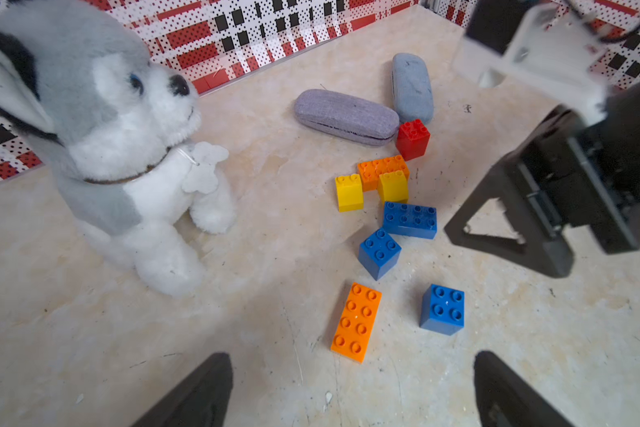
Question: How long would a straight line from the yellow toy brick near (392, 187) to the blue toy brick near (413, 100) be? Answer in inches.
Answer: Approximately 6.1 inches.

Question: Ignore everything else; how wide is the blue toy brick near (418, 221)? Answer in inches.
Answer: It's about 1.4 inches across.

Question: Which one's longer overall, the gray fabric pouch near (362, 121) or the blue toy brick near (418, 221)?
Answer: The gray fabric pouch comes out bigger.

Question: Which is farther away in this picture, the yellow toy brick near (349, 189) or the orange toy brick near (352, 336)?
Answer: It's the yellow toy brick.

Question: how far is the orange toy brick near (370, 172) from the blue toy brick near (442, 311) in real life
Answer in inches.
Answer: About 7.2 inches.

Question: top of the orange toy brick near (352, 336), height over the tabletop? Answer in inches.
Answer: It reaches 0.9 inches.

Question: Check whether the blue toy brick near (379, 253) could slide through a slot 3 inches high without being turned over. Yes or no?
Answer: Yes

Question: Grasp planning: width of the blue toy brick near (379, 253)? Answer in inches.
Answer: It's about 1.6 inches across.

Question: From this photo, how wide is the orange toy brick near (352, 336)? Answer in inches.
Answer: Something like 1.3 inches.

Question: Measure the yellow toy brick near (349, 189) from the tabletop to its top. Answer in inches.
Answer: I'd say 1.2 inches.

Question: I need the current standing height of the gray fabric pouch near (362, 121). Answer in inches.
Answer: It stands 1.6 inches high.

